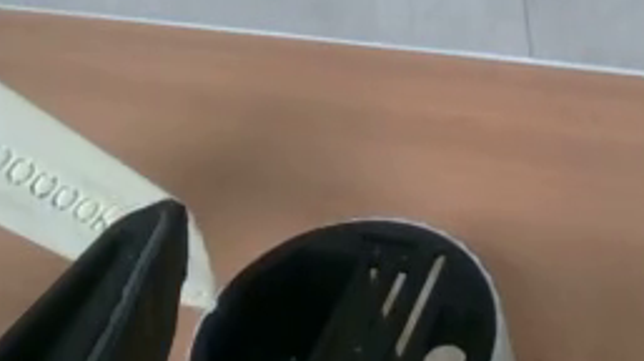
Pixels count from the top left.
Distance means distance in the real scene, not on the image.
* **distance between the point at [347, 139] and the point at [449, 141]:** 10 centimetres.
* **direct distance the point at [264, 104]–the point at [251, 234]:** 19 centimetres.
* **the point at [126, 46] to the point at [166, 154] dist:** 24 centimetres.
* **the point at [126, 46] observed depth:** 104 centimetres.
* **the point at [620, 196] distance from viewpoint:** 63 centimetres.
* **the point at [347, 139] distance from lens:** 79 centimetres.
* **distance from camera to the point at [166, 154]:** 86 centimetres.
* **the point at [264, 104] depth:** 87 centimetres.
